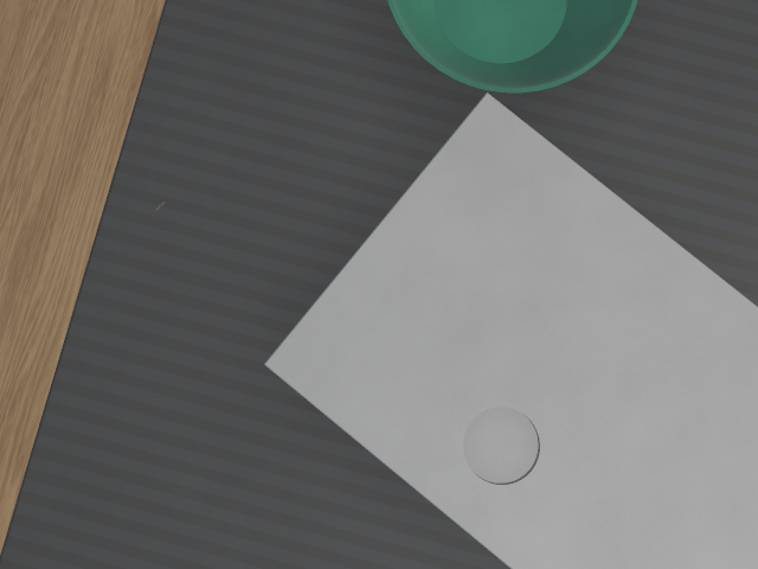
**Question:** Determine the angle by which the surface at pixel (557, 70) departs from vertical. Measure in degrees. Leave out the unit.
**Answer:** 36

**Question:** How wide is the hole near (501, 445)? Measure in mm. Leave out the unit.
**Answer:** 30

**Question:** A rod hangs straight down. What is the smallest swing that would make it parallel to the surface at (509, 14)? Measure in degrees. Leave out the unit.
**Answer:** 90

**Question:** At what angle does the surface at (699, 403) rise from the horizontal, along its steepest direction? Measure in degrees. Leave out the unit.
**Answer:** 0

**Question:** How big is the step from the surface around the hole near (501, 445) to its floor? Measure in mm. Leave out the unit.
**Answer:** 3

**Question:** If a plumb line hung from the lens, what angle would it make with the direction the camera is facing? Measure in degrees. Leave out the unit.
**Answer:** 4

